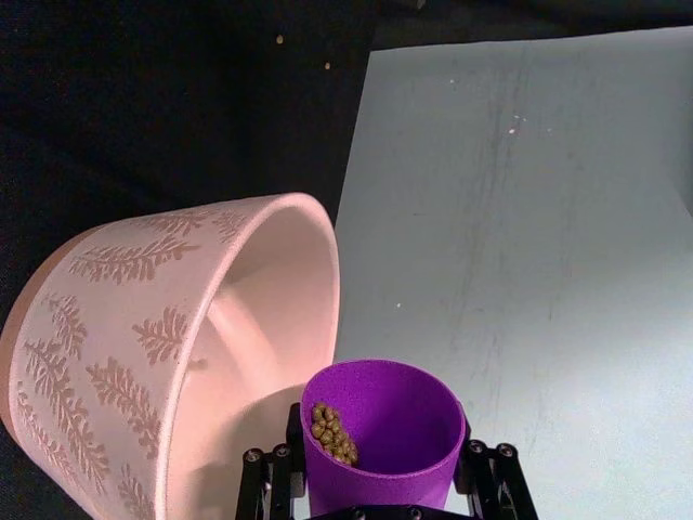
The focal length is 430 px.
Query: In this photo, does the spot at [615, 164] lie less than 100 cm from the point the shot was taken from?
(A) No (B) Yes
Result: B
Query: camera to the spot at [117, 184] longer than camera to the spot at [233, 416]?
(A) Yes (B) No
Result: B
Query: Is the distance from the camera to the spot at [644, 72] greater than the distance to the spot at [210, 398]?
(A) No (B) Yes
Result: B
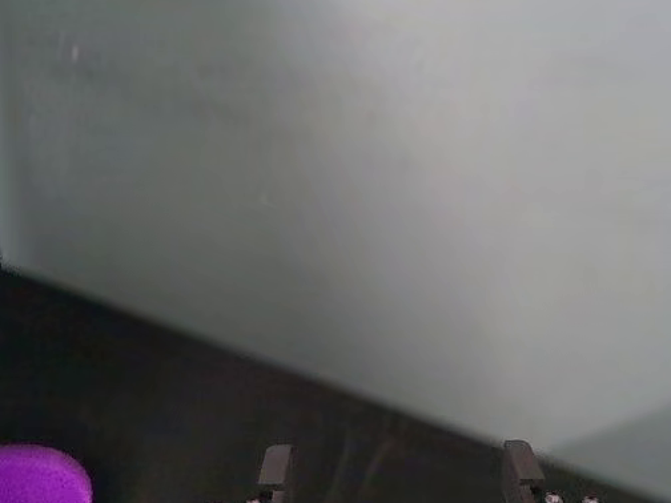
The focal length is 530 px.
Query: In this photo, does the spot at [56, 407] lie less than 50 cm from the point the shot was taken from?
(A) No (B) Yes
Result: B
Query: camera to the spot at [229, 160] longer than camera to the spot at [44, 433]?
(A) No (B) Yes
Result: B
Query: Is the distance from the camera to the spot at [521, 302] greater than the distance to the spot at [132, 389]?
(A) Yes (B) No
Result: A
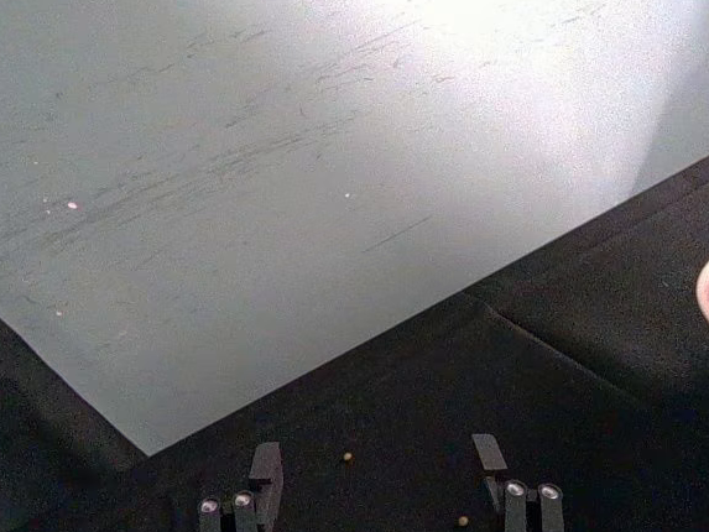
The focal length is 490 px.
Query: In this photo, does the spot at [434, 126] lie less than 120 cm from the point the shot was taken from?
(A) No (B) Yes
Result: B
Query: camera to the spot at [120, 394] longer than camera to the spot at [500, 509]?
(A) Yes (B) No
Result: A
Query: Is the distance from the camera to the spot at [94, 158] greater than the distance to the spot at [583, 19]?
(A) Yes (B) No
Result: B
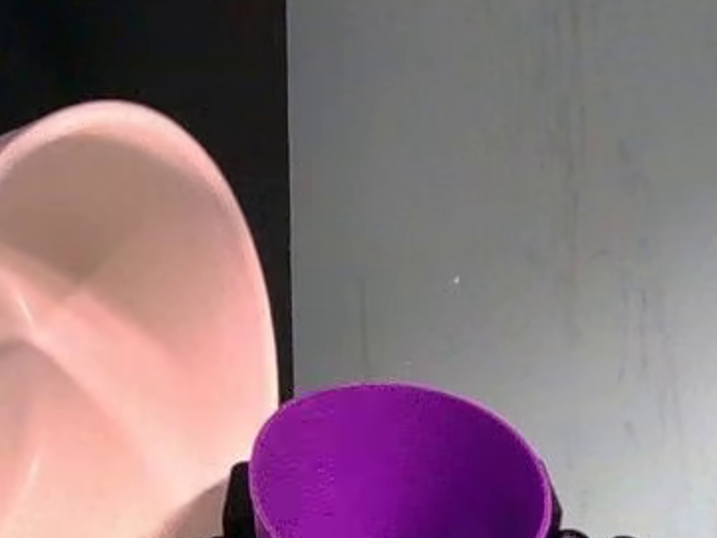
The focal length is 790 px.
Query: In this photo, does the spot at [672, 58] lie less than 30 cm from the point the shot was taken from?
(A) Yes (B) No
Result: B
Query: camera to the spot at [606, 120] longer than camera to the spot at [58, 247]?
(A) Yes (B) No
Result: A
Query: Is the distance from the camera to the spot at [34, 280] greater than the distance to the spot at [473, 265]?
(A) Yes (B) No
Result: B
